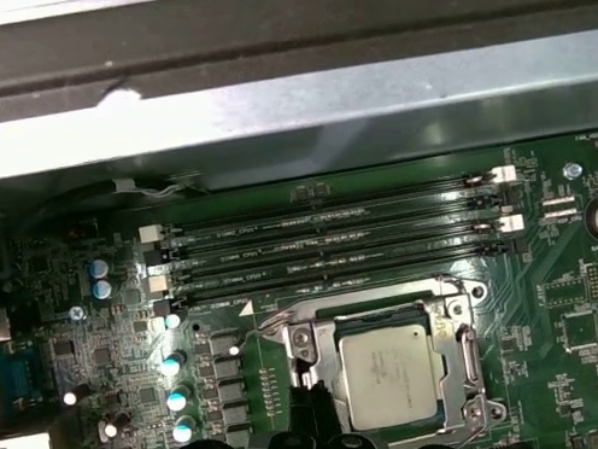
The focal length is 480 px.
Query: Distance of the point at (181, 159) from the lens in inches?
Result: 6.1 inches
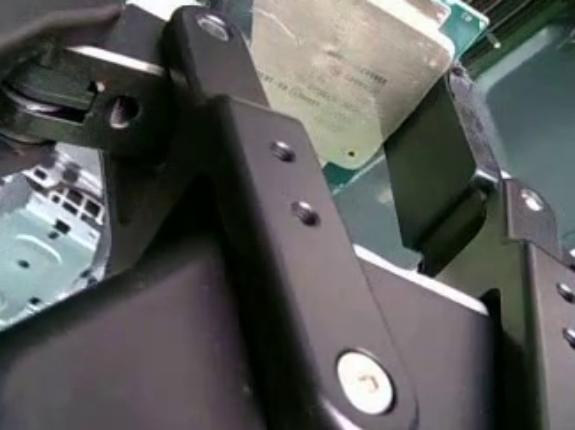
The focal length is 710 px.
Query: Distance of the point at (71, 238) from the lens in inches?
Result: 13.6 inches
